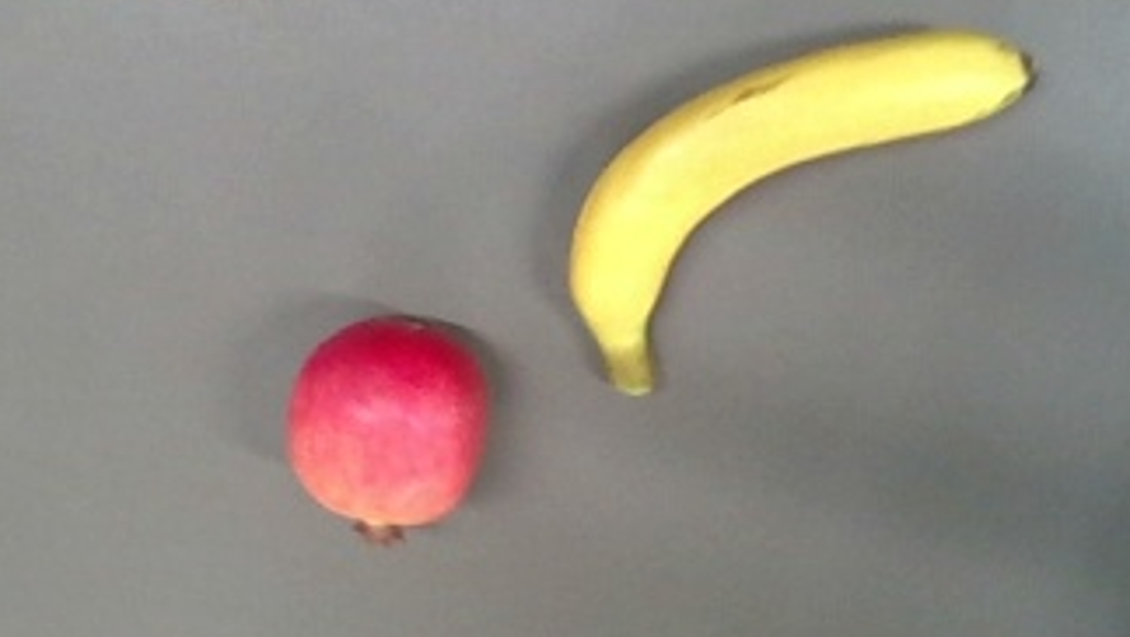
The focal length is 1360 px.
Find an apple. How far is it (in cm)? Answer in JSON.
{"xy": [397, 397], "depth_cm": 49.5}
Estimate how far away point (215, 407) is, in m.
0.57
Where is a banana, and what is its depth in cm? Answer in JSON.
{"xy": [925, 82], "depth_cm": 47.6}
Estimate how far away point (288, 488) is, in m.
0.57
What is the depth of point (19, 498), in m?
0.59
